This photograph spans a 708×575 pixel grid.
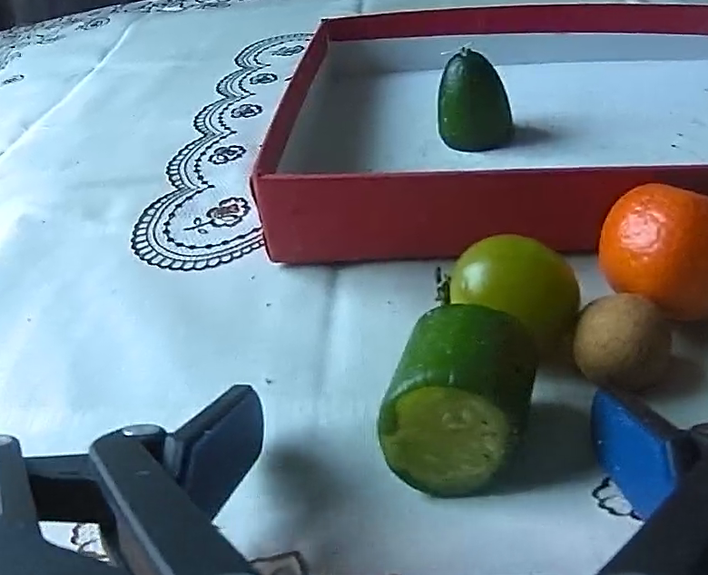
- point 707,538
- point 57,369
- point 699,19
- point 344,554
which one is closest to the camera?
point 707,538

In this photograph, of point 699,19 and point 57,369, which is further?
point 699,19

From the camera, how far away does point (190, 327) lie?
209 mm

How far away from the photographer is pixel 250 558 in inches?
5.53

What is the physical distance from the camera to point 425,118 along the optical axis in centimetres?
30.7

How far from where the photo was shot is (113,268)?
241 mm

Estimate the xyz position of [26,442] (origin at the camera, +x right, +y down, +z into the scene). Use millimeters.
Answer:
(-94, 45, 175)

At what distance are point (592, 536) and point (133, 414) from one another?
4.87 inches

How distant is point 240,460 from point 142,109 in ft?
0.950

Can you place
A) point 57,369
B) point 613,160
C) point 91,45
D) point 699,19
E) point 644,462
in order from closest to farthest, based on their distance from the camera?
point 644,462, point 57,369, point 613,160, point 699,19, point 91,45

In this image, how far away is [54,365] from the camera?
0.202 metres

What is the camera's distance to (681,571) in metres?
0.062

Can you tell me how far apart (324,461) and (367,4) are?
16.74 inches

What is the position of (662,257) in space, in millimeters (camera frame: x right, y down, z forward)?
(80, -7, 164)

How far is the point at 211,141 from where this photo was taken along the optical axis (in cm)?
32.2

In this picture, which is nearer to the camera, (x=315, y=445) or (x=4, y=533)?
(x=4, y=533)

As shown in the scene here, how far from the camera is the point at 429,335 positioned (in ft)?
0.492

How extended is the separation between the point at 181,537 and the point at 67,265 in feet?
0.645

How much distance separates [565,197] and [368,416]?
3.53 inches

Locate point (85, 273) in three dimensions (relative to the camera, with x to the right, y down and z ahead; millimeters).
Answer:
(-101, -4, 241)

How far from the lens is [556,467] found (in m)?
0.149

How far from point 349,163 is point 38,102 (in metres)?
0.263

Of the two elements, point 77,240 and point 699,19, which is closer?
point 77,240
